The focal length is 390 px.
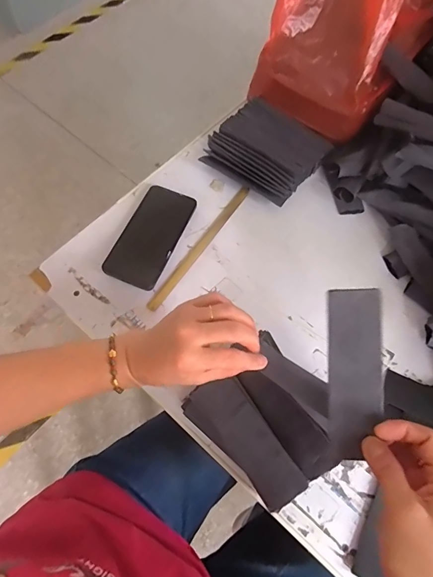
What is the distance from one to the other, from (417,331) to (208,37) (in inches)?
90.41

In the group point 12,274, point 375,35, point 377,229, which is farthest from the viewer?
point 12,274

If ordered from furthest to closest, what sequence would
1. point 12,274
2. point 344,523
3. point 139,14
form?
point 139,14
point 12,274
point 344,523

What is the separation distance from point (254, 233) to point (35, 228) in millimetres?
1152

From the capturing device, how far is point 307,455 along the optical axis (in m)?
0.42

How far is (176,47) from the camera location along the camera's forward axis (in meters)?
2.14

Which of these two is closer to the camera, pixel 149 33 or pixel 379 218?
pixel 379 218

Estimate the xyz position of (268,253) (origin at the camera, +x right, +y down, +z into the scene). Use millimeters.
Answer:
(79, -53, 578)

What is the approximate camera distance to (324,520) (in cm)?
44.1

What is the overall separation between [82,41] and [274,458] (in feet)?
7.14

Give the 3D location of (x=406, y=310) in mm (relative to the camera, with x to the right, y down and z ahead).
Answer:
(267, 30, 541)

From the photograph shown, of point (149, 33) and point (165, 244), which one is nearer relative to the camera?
point (165, 244)

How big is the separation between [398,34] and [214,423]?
610 millimetres

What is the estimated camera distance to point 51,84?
189.0 centimetres

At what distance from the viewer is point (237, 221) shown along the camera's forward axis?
1.944 ft

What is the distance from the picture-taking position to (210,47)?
2243 mm

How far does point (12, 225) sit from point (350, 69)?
1355 mm

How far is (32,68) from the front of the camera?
73.93 inches

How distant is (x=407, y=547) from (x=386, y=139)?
19.75 inches

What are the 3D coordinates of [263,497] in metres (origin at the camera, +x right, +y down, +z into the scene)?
(0.051, 0.225, 0.415)

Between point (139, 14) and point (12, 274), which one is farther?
point (139, 14)

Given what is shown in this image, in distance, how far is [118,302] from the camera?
52.8 centimetres

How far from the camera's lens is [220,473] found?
551mm
